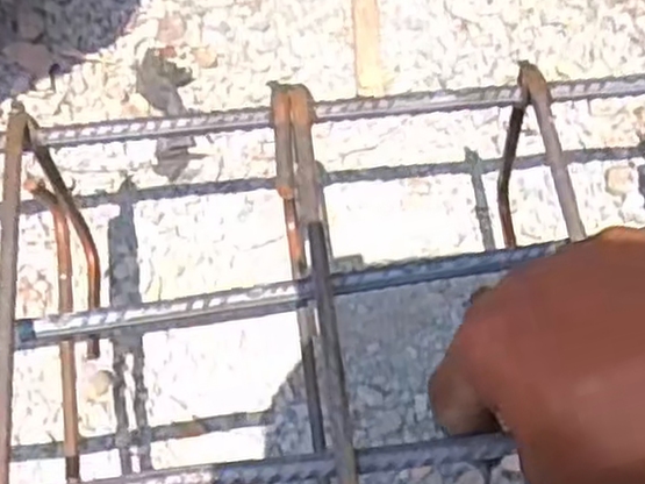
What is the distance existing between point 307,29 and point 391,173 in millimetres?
130

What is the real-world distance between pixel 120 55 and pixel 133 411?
0.247 m

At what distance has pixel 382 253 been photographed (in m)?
0.570

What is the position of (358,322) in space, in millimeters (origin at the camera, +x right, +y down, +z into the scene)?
(22, 49, 540)

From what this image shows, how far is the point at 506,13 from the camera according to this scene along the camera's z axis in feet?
2.116

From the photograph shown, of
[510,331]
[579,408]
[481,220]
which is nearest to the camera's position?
[579,408]

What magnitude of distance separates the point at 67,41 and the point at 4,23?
1.85 inches

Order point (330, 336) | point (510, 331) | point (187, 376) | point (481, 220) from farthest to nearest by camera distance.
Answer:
1. point (481, 220)
2. point (187, 376)
3. point (330, 336)
4. point (510, 331)

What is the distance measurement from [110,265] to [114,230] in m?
0.023

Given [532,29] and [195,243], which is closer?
[195,243]

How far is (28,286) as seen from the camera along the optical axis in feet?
1.786

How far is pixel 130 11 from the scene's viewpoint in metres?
0.633

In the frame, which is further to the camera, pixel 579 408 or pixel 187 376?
pixel 187 376

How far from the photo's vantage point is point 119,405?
51.5cm

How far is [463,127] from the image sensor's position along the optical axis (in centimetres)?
60.6

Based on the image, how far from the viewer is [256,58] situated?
24.60 inches

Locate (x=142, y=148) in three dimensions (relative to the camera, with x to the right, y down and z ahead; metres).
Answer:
(-0.118, -0.061, 0.587)

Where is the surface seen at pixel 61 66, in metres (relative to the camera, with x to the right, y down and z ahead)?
(-0.176, -0.118, 0.607)

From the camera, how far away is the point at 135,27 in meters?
0.627

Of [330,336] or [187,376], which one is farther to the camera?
[187,376]

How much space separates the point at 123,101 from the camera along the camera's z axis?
1.954 ft

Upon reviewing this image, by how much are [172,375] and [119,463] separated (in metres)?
0.057

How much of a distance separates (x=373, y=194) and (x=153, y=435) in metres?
0.204
